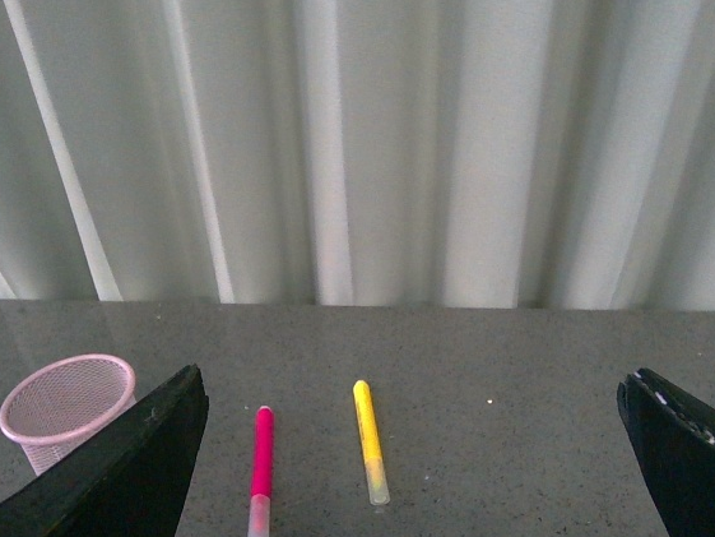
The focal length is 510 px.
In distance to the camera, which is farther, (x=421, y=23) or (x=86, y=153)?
(x=86, y=153)

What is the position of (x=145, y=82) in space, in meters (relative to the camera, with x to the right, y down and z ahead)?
(-0.240, -0.211, 0.575)

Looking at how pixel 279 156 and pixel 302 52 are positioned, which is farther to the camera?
pixel 279 156

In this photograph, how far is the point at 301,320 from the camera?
0.631 metres

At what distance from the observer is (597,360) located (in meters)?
0.550

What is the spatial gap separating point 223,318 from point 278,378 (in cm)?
14.2

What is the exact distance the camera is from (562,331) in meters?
0.599

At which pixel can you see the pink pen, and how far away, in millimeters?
(261, 466), 423 millimeters

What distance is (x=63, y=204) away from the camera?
64.2 cm

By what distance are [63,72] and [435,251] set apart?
461 mm

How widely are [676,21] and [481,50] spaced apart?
0.178 m

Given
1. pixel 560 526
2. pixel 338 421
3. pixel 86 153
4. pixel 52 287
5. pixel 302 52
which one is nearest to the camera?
pixel 560 526

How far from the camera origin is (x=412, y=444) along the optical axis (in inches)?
17.86

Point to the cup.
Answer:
[52, 435]

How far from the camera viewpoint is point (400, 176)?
1.934ft

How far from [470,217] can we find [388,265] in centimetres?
12.1

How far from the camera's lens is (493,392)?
20.08 inches

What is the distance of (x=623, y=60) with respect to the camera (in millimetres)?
503

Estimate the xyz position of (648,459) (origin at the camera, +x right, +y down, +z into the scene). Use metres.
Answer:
(0.052, 0.034, 0.090)
